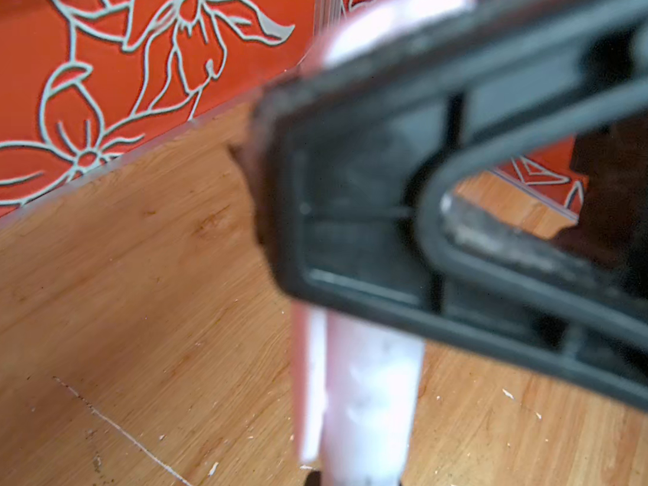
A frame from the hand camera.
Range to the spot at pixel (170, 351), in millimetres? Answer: 389mm
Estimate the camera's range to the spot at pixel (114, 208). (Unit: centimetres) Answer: 49.2cm
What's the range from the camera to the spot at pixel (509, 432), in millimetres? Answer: 365mm
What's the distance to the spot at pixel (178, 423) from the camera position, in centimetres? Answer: 35.0cm
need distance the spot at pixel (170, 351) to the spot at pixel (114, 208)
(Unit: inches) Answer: 7.8in
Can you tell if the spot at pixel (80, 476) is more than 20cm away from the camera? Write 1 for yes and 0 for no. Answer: 1
